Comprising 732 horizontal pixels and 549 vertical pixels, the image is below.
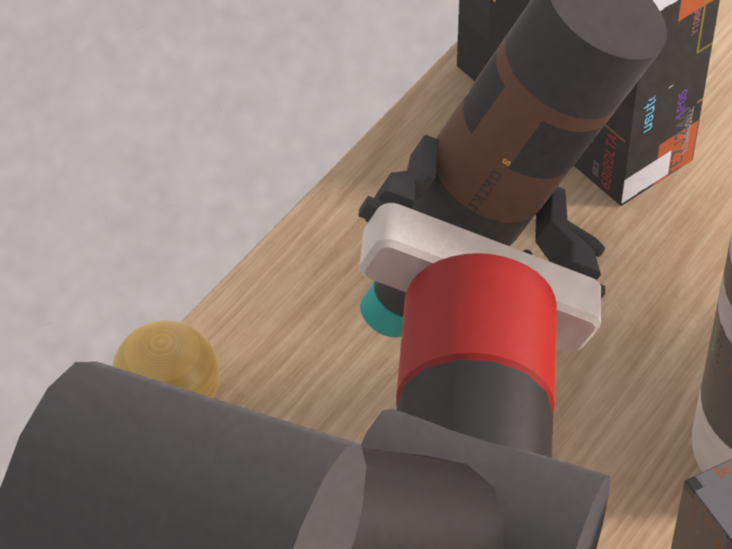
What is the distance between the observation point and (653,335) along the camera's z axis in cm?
113.5

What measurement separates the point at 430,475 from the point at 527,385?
0.359 feet

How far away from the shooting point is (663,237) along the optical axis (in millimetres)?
1179

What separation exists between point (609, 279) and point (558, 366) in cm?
6.9

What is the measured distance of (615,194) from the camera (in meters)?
1.191

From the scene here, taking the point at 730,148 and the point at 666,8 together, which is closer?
the point at 666,8

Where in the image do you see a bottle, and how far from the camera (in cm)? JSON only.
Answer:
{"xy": [530, 120], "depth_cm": 92.1}

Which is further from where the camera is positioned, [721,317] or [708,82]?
[708,82]

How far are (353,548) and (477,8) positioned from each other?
576 millimetres

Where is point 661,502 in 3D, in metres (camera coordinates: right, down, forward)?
(0.152, 0.118, 1.065)

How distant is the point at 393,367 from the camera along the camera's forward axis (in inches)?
44.16

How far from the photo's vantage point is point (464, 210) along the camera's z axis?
0.967 meters

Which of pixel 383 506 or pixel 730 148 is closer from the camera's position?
pixel 383 506

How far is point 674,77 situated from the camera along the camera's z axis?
1.138m

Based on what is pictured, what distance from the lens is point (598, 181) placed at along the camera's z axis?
3.933ft

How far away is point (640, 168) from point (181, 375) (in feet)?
0.987

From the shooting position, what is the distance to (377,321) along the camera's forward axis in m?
1.051

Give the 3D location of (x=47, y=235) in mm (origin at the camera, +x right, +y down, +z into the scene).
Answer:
(-337, -42, 2186)
